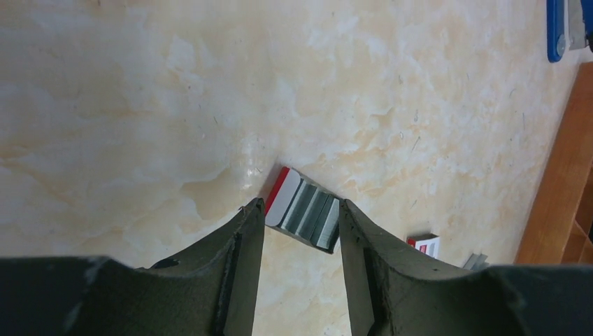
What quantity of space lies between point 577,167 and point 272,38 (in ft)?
1.588

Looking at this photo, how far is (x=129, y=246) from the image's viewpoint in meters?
0.156

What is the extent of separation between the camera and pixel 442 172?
0.304 meters

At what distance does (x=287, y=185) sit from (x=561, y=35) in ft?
1.466

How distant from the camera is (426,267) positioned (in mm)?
70

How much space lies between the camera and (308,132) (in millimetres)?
208

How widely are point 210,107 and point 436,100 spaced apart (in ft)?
0.702

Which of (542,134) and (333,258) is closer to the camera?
(333,258)

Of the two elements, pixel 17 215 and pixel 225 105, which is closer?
pixel 17 215

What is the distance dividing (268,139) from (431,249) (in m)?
0.201

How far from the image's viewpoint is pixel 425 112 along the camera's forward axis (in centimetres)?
27.6

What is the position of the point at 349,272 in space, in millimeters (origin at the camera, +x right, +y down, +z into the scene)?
(18, 40, 115)

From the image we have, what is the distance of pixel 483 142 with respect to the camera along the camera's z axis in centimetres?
34.1

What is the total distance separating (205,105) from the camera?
0.168 meters

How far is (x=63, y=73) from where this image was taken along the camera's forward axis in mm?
133

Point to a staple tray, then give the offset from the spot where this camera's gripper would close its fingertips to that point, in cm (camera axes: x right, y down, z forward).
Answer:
(308, 218), offset (0.4, 1.5, 5.8)

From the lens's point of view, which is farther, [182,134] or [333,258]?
[333,258]

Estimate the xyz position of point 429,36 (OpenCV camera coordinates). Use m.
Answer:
(0.113, -0.116, 0.266)
